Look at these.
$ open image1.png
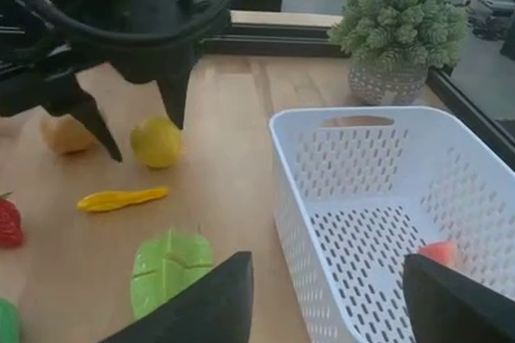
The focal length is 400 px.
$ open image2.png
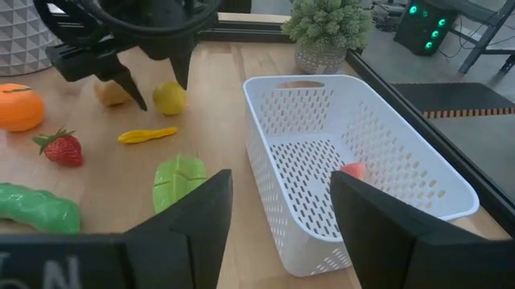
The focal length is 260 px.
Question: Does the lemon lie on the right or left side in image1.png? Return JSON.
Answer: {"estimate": "left"}

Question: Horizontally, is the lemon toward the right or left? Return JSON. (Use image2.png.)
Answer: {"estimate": "left"}

